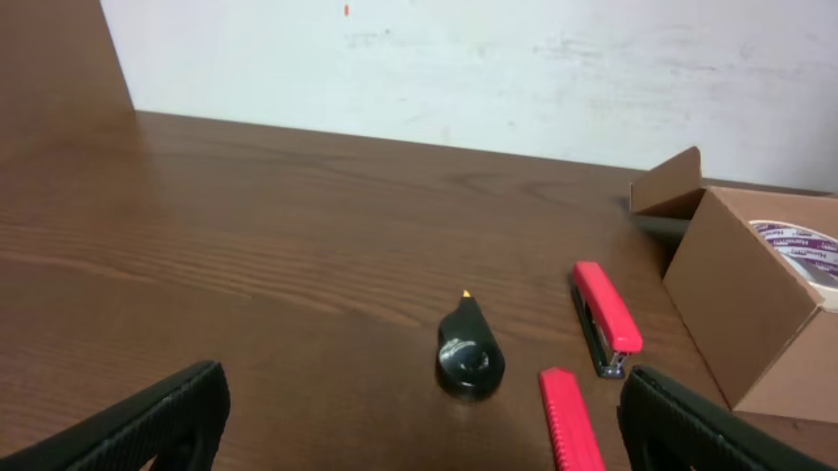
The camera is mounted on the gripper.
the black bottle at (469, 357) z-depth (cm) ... 27.8
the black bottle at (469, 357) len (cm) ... 6.2
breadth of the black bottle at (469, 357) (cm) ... 4.3
